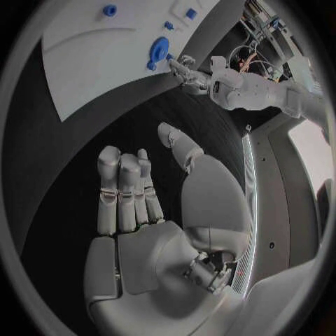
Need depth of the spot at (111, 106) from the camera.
21.5 centimeters
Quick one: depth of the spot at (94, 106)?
16.3 centimeters
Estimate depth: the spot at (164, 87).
42.7 centimeters
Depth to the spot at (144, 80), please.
25.7 centimeters
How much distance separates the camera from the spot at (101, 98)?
16.5 centimeters
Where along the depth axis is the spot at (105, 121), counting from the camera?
23.8 centimeters
